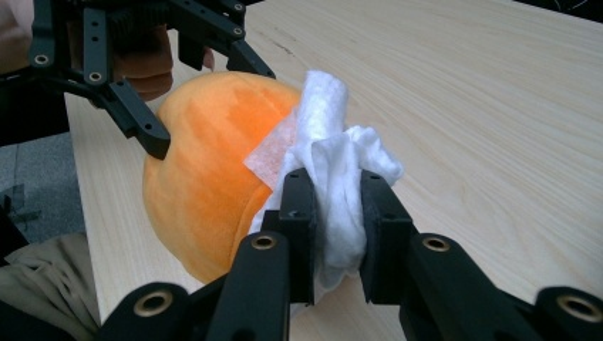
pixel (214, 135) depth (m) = 0.118
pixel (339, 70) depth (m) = 0.356
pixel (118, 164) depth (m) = 0.275
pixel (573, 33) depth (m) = 0.373
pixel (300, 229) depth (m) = 0.070
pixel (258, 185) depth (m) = 0.109
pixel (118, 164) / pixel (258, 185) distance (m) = 0.222
